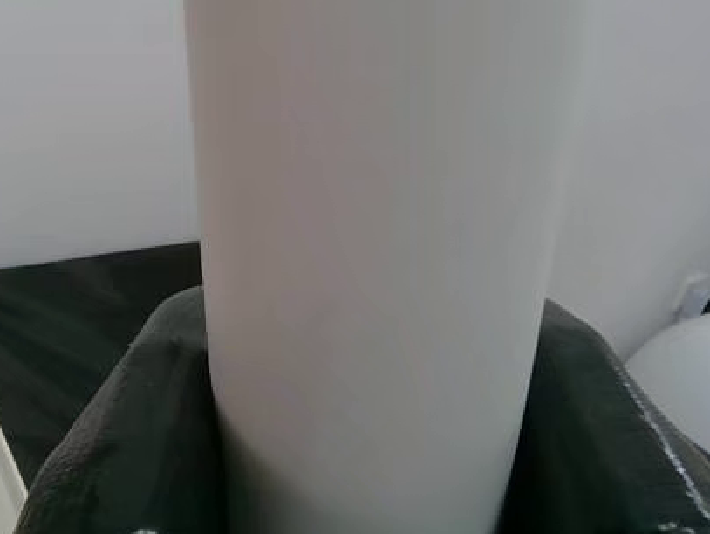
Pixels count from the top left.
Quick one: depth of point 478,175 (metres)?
Roughly 0.056 metres from the viewpoint.
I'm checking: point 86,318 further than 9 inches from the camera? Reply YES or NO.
YES
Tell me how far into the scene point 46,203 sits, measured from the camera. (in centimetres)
About 55.0 centimetres.
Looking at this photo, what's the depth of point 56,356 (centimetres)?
Approximately 46.9 centimetres.
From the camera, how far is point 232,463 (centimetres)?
That's 6.8 centimetres.
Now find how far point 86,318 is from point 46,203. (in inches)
Straight line: 4.2 inches.
